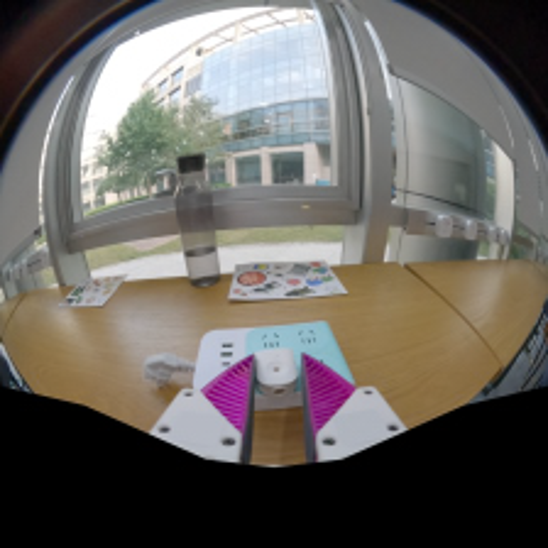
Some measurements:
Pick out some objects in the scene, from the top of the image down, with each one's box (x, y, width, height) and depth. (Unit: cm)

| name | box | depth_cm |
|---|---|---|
| clear water bottle | [174, 154, 46, 132] | 33.3 |
| sticker sheet | [228, 262, 119, 39] | 41.8 |
| white and teal power strip | [193, 320, 162, 91] | 21.9 |

